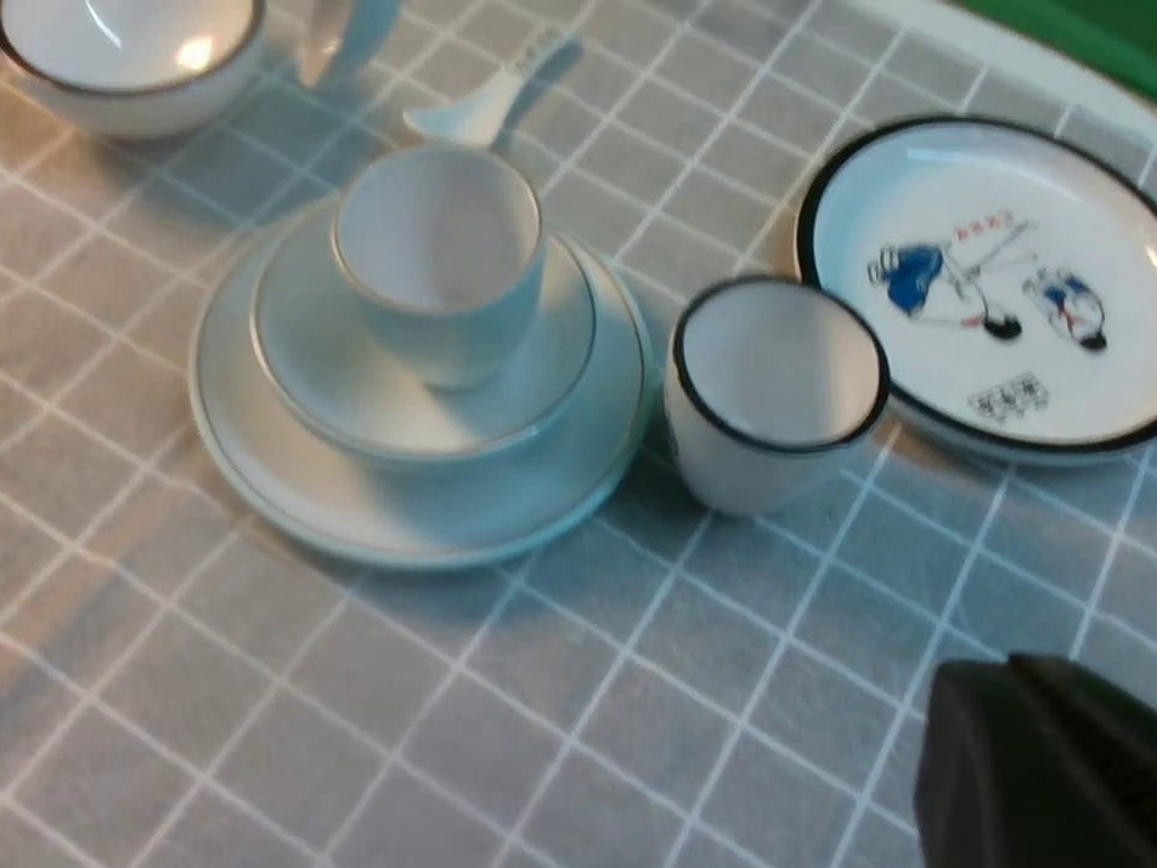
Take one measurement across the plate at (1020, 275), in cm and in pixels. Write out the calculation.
Real size ≈ 18.9 cm
Opposite edges: (895, 124), (1132, 448)
Size in the image = √((1132 − 895)² + (448 − 124)²) = 401 px
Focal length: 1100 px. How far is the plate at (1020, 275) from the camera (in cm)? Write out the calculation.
Depth = focal length × real size / size in the image = 1100 × 18.9 / 401 = 51.8 cm
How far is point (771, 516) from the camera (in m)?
0.443
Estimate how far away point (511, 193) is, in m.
0.382
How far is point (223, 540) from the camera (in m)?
0.410
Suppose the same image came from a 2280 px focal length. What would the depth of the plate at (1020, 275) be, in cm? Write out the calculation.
Depth = focal length × real size / size in the image = 2280 × 18.9 / 401 = 107.5 cm
